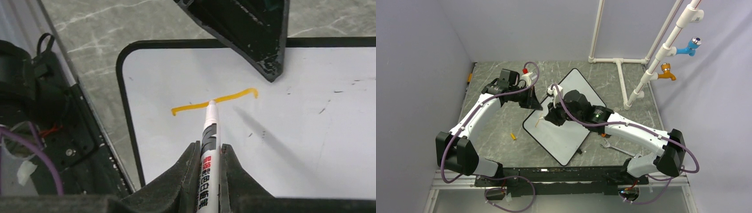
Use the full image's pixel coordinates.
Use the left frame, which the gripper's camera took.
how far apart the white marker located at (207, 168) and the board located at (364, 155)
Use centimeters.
~14.3 cm
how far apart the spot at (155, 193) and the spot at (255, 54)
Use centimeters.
~12.2 cm
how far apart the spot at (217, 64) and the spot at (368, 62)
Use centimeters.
~10.0 cm
